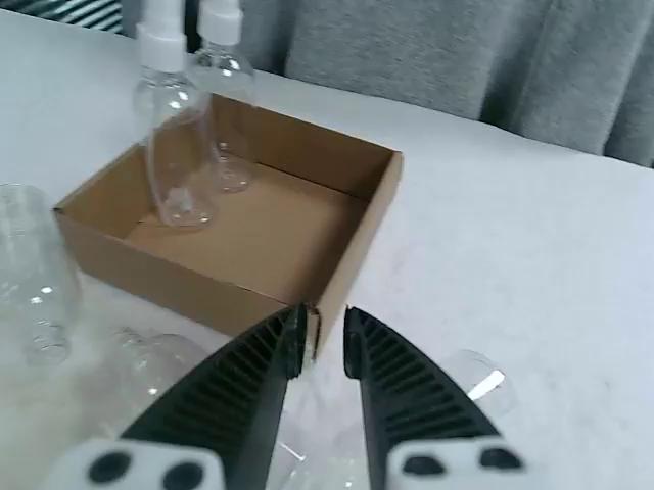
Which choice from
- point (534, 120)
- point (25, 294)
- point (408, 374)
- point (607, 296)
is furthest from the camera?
point (534, 120)

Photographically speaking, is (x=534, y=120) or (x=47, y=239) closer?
(x=47, y=239)

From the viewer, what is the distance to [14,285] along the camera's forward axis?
274mm

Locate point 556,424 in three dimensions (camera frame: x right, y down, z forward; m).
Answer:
(0.124, 0.101, 0.262)

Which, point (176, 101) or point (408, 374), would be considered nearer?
point (408, 374)

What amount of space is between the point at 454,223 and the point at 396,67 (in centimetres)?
17.0

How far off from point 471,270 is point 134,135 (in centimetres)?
30.0

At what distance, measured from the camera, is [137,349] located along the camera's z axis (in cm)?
25.7

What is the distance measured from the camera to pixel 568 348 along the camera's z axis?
11.82 inches

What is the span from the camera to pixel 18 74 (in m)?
0.440

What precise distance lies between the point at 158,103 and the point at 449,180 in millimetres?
252

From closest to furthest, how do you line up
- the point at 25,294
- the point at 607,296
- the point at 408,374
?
the point at 408,374, the point at 25,294, the point at 607,296

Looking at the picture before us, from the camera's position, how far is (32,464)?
212 millimetres

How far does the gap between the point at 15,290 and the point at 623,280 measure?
1.365ft

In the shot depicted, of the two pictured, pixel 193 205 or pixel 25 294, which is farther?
pixel 193 205

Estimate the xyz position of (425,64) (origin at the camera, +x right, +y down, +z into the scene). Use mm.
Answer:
(83, -169, 431)

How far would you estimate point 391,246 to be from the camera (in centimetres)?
34.6

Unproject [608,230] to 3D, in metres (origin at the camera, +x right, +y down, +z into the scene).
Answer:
(0.231, -0.013, 0.393)

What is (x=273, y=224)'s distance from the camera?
13.49 inches

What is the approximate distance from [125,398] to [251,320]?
0.075 meters

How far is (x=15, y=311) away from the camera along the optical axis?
26.3 centimetres

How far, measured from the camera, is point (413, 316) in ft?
0.989

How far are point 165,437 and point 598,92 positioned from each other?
458mm
